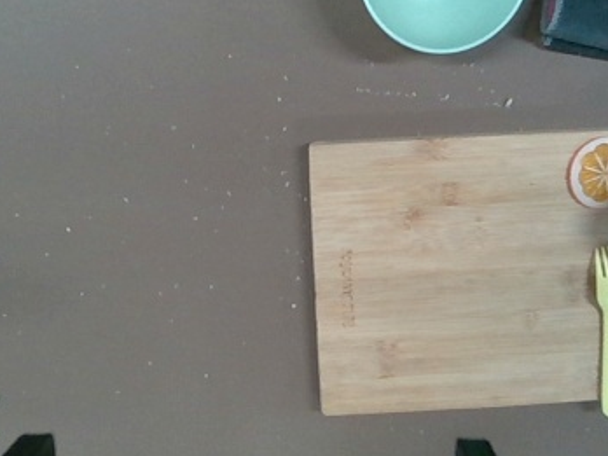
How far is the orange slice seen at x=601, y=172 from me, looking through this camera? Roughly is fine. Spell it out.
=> fifty-three centimetres
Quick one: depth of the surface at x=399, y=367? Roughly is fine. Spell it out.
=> fifty-eight centimetres
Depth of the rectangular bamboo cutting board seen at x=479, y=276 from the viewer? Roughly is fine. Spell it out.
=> fifty-six centimetres
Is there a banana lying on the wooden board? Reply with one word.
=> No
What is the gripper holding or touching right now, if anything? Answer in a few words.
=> Nothing, it looks empty.
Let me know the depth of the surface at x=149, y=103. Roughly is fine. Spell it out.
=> fifty-three centimetres
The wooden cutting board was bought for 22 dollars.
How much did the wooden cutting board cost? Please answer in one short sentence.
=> The cutting board cost 22 dollars.
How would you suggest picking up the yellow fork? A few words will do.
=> Grip it by the handle.
